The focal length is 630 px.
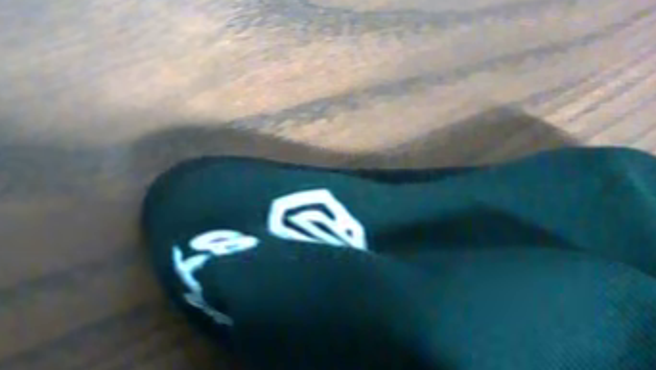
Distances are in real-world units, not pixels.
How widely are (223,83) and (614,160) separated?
8.0 cm

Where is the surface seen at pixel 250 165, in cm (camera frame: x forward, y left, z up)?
(12.0, 1.5, 0.4)

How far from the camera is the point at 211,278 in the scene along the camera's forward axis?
0.349 feet

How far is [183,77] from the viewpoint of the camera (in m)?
0.129

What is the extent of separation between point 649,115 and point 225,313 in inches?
5.34

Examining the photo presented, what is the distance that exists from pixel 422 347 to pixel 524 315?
0.018 metres

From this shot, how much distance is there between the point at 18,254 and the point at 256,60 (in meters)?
0.065

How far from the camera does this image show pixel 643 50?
192mm

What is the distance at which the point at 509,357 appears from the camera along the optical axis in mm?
102

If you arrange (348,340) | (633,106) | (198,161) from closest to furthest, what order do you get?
(348,340)
(198,161)
(633,106)

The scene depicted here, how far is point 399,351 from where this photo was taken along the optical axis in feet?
0.333

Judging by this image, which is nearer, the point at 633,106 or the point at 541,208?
the point at 541,208

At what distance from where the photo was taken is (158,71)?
126 mm

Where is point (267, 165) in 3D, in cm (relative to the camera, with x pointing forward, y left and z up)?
(12.2, 1.2, 0.4)

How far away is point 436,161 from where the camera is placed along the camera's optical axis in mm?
150

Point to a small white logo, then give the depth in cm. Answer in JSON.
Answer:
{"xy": [313, 223], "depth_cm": 11.5}

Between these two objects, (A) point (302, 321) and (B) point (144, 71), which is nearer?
(A) point (302, 321)

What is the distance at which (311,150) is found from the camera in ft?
0.448
